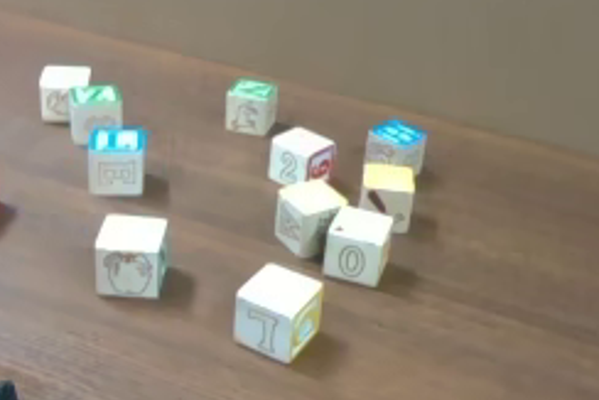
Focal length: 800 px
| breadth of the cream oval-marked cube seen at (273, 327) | 4.1 centimeters |
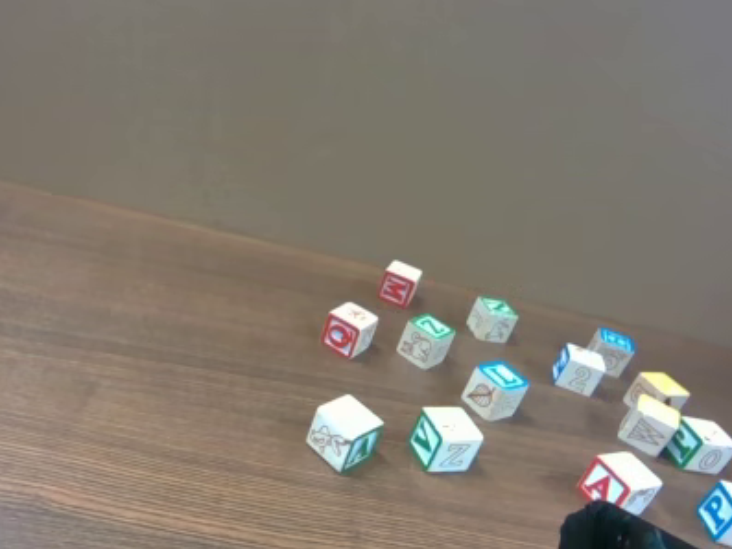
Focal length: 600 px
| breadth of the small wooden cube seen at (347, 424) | 4.3 centimeters |
